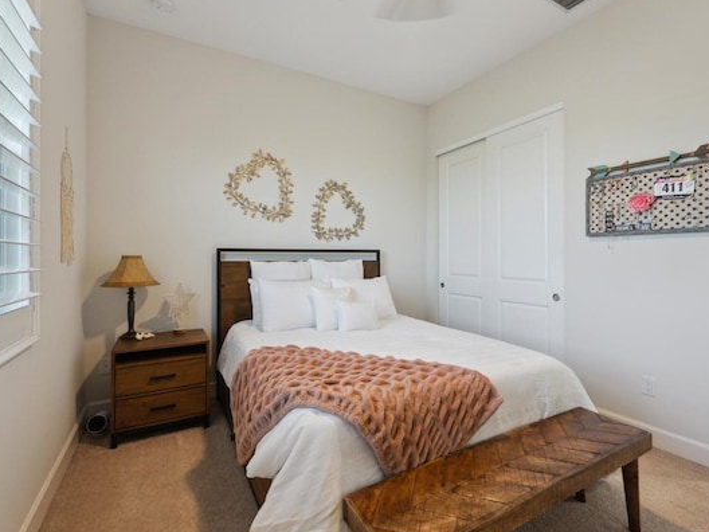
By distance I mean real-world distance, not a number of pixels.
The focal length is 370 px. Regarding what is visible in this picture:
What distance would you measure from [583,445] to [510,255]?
73.6 inches

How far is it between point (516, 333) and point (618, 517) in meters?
1.56

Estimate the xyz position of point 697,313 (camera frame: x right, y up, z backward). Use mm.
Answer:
(1946, -272, -2083)

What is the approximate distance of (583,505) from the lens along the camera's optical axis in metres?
1.71

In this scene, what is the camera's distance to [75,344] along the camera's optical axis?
2.27 metres

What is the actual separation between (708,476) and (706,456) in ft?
0.43

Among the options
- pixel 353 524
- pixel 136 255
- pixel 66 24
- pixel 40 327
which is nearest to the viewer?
pixel 353 524

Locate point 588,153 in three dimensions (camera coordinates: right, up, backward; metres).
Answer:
(1.63, 0.78, -2.58)

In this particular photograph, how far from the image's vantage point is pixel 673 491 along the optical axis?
1.83 metres

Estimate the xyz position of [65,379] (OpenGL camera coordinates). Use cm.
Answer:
(-159, -63, -200)

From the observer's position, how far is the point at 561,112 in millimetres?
2745

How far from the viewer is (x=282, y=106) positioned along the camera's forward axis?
325cm

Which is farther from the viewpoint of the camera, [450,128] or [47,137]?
[450,128]

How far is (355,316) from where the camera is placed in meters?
2.61

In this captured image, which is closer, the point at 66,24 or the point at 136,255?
the point at 66,24

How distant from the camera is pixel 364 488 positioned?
4.06ft

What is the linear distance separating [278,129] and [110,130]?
125 cm

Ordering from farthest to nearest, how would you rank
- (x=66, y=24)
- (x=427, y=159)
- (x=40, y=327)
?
(x=427, y=159) > (x=66, y=24) > (x=40, y=327)

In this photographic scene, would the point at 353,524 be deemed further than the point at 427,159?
No

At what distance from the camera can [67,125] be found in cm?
203

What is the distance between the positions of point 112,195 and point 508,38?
3155 millimetres

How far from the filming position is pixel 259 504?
1.62m

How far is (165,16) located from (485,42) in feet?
7.72
